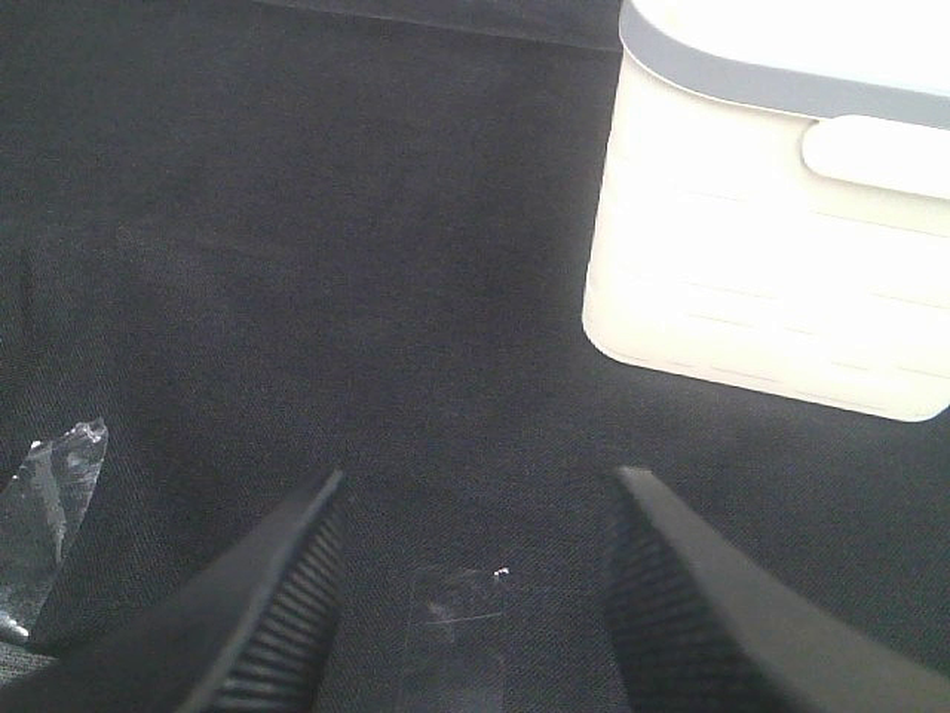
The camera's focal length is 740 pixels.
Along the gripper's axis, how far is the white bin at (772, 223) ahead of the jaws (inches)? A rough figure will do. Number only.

9

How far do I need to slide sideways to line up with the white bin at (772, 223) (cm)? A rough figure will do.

right by 13

